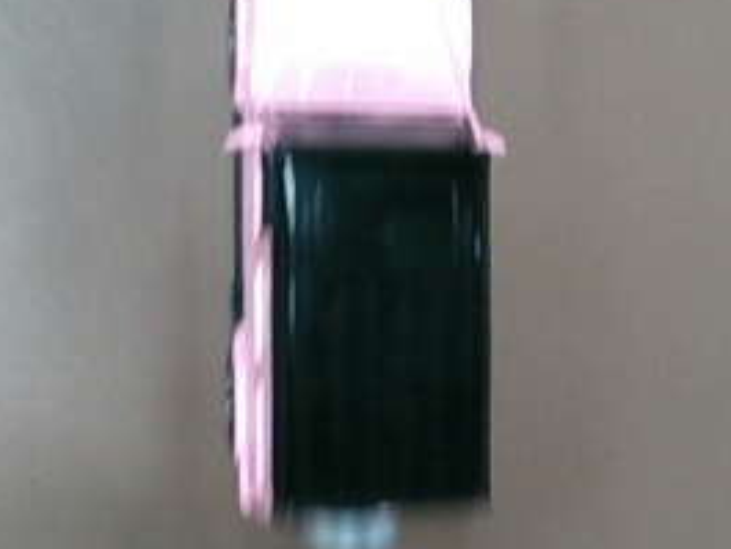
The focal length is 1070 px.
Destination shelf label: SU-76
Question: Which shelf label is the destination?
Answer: SU-76

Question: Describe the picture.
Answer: A blurry view from above shows a pink toy vehicle with a black roof on a plain grey-brown surface.

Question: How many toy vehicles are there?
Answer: There is one toy vehicle.

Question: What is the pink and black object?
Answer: It looks like a toy car seen from above.

Question: Judge whether the spot at pixel (691, 62) lies more than 11 cm away from the camera. Yes or no?
Answer: Yes.

